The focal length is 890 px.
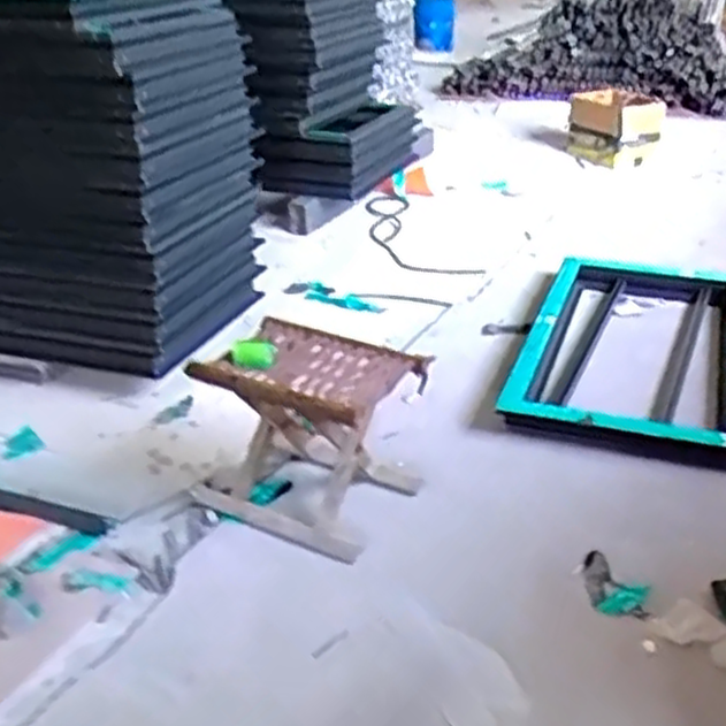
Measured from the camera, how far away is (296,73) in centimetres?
250.1

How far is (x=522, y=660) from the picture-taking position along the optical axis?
1.247 m

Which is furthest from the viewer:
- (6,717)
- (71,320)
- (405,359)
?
(71,320)

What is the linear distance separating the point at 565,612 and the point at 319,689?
0.400m

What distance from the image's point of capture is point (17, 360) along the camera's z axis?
192.5 centimetres

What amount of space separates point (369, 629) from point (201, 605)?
25.9 centimetres

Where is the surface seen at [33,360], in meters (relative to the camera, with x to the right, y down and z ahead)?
(-0.701, -0.004, 1.929)

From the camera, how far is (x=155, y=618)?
1.326m

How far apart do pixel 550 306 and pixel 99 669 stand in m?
1.342

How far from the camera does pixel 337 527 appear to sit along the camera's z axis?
1499 millimetres

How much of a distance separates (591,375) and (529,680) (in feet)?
2.954

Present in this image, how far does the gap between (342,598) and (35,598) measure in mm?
457

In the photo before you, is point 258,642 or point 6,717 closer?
point 6,717

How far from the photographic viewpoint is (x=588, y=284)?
2.345 meters

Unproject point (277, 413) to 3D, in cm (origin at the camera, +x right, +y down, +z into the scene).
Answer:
(-14.1, 8.4, 147.9)

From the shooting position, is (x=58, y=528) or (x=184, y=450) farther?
(x=184, y=450)

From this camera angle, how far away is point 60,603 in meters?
1.346

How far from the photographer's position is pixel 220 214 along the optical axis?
1.958m

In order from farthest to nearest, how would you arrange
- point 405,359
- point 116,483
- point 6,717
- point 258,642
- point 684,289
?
point 684,289 > point 116,483 > point 405,359 > point 258,642 > point 6,717

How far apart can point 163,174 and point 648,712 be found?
48.99 inches

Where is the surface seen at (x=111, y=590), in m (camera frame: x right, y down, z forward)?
(-0.390, 0.353, 1.385)

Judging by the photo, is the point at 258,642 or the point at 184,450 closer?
the point at 258,642

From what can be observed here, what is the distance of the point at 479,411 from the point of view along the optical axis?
73.37 inches
